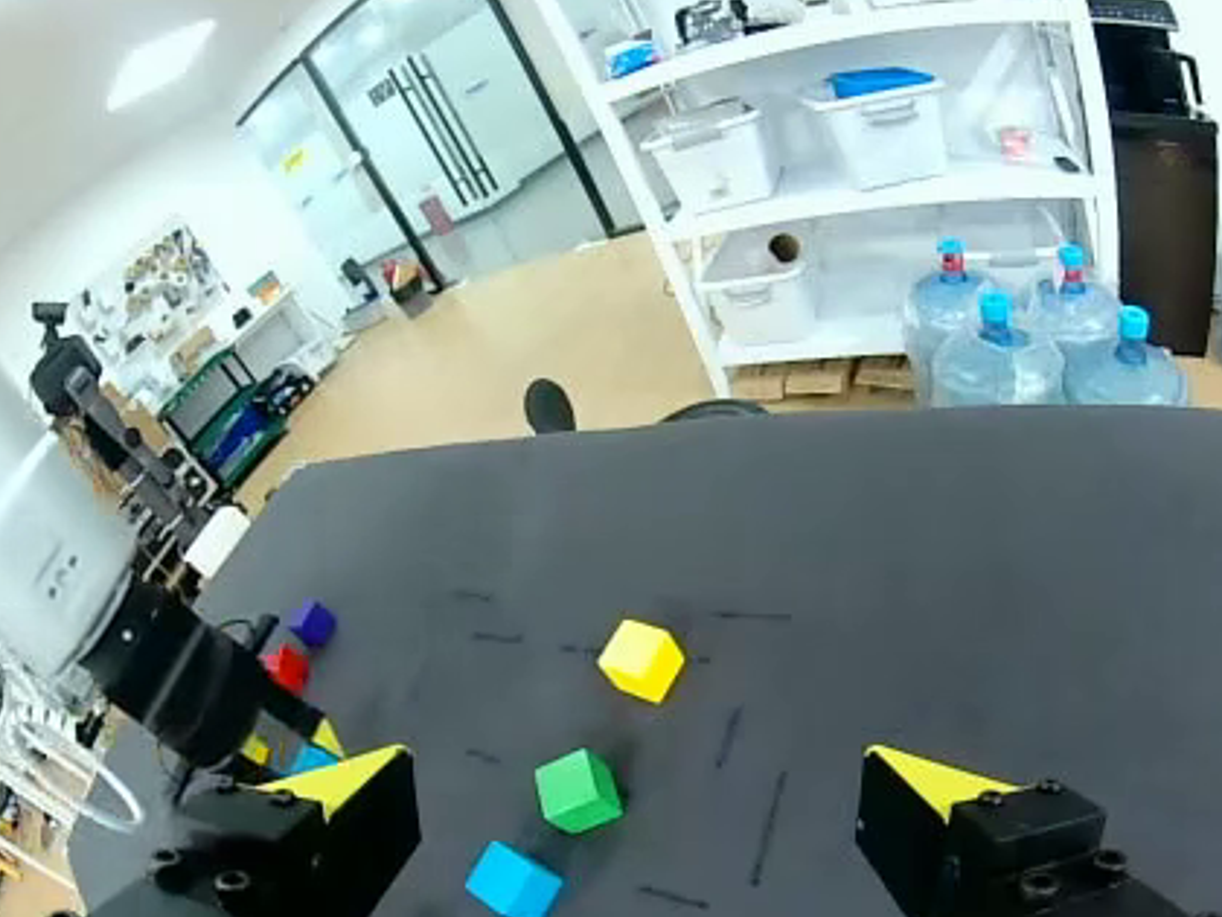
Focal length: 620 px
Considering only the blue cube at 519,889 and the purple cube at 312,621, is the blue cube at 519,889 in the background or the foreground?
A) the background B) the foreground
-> B
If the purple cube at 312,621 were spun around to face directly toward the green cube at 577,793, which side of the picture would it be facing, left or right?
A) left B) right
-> B
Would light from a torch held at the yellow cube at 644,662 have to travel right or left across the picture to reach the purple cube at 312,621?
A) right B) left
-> B
